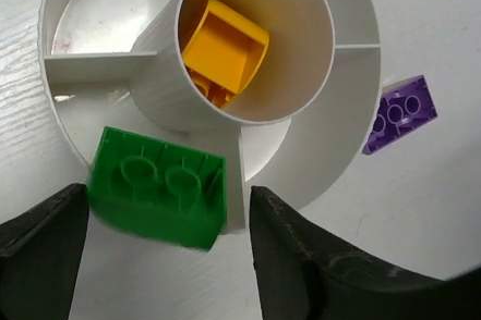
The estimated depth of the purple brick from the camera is 294 mm.
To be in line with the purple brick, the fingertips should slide 160 mm right.
